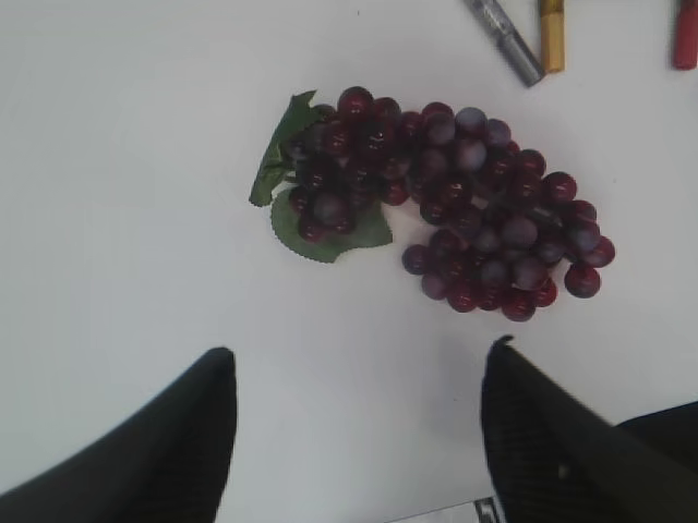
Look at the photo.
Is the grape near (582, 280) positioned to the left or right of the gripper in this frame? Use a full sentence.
Relative to my fingers, the grape near (582, 280) is on my right.
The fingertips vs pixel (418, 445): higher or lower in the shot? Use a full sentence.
The fingertips are higher in the shot.
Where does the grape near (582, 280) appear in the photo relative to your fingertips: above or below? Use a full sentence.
The grape near (582, 280) appears above the fingertips in the photo.
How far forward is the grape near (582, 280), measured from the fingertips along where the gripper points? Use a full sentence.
Moving straight along its axis, the tool tip reaches the level of the grape near (582, 280) after 0.162 meters.
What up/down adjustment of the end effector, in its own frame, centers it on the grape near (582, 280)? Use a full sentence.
The up/down move of the end effector in its own frame that lines it up with the grape near (582, 280) is 0.049 meters down.
